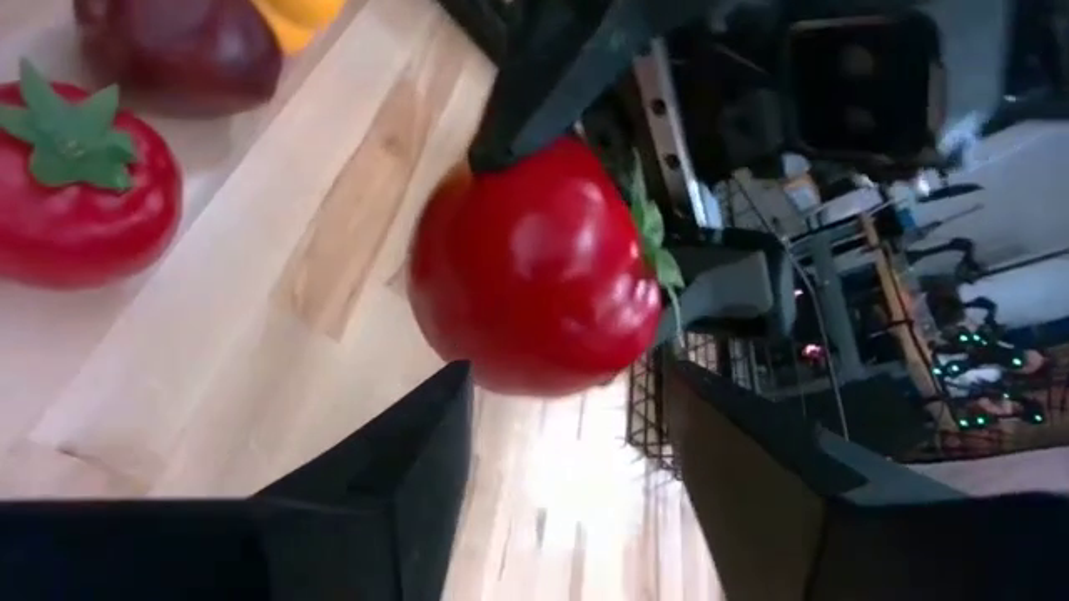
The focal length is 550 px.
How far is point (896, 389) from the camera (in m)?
2.90
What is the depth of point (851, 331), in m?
3.15
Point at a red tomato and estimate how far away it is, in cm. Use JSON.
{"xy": [531, 282], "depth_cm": 11.8}
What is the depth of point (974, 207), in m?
3.76
